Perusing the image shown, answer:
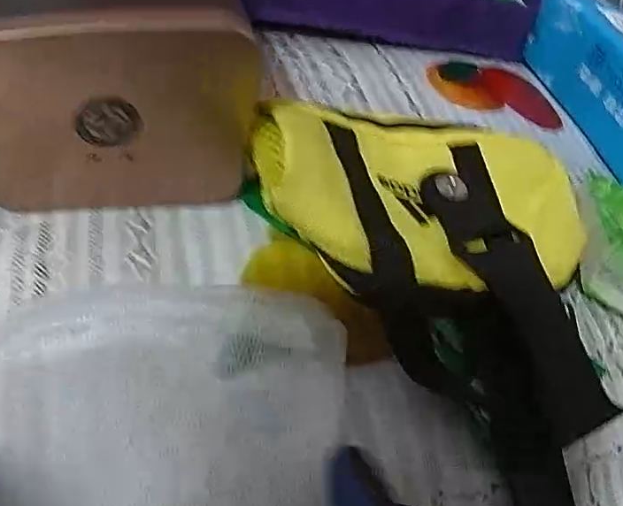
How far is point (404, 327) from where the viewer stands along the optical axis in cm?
14.4

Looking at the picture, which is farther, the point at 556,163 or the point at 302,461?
the point at 556,163

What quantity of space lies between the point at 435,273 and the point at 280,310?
0.04m

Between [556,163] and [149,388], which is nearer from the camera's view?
[149,388]

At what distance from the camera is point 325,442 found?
126 mm

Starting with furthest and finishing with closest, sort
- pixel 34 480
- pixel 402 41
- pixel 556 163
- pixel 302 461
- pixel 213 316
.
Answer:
pixel 402 41, pixel 556 163, pixel 213 316, pixel 302 461, pixel 34 480

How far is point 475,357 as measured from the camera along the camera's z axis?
0.14 m

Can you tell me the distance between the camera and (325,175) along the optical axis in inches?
5.66

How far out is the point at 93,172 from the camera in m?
0.15

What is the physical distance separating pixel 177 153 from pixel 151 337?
5.3 cm

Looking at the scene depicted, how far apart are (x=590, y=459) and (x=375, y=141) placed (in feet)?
0.39

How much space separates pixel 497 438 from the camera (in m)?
0.13

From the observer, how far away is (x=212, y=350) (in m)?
0.14

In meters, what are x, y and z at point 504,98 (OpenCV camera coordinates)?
(0.106, -0.081, 0.268)

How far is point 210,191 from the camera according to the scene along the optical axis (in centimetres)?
16.5

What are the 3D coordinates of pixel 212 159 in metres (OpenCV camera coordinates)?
(-0.028, -0.027, 0.156)

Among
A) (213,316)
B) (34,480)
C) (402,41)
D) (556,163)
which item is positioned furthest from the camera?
(402,41)

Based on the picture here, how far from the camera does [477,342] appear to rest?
0.14 meters

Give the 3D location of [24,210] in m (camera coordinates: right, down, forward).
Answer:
(-0.087, -0.015, 0.150)

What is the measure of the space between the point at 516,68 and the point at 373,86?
0.390 ft

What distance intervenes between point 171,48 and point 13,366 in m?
0.09

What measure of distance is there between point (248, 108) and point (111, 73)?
38 millimetres

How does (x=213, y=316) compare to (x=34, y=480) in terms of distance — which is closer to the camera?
(x=34, y=480)
